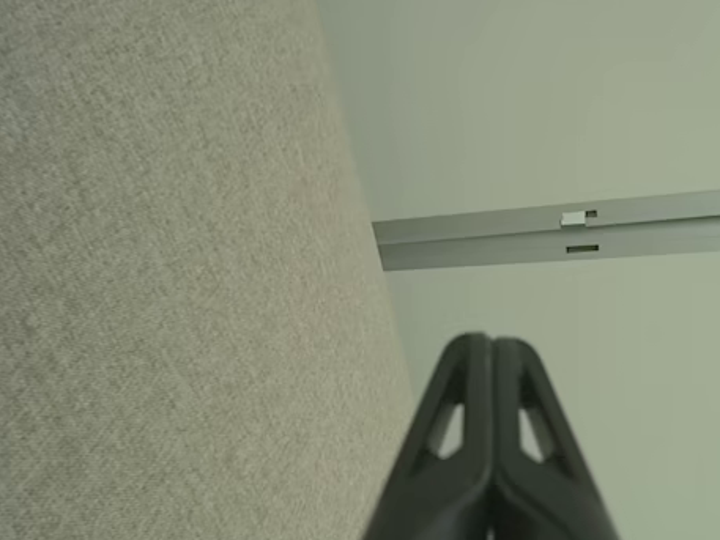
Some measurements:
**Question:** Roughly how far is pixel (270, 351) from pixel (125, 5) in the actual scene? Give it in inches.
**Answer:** Estimated: 4.7 in.

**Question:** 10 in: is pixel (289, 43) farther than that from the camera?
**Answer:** yes

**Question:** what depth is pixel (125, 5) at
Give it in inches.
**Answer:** Roughly 8.5 in.

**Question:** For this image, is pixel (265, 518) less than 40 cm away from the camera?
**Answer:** yes

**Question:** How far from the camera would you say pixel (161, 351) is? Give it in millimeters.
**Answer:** I'd say 216 mm.

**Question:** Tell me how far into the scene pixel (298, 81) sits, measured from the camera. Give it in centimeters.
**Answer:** Looks like 33.5 cm.

